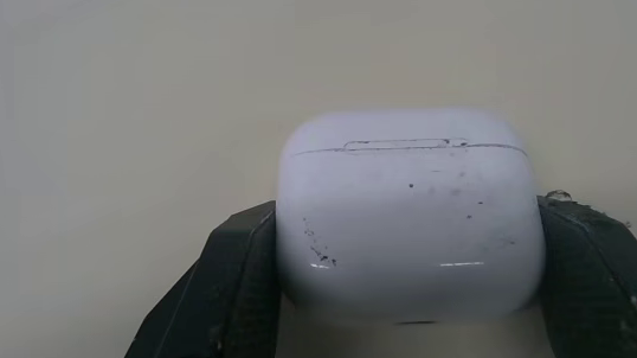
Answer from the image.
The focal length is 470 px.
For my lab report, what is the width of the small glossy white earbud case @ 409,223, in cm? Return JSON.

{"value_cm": 4.7}

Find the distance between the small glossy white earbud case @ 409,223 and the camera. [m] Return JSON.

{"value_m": 0.079}

